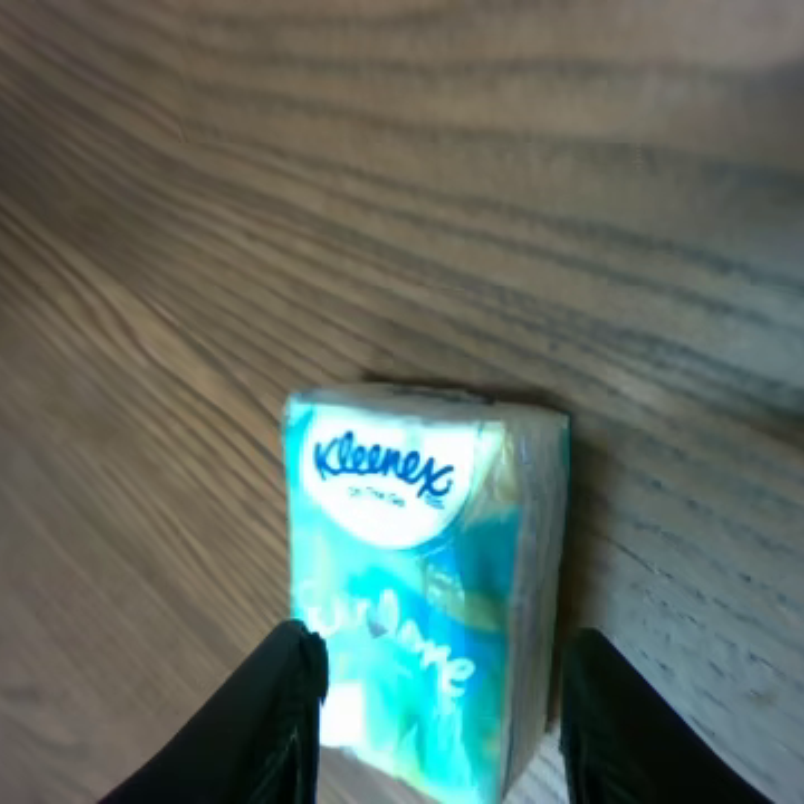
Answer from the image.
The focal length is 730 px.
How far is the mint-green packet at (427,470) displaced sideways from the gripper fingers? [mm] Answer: left: 5 mm
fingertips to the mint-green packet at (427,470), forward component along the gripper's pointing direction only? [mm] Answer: approximately 37 mm
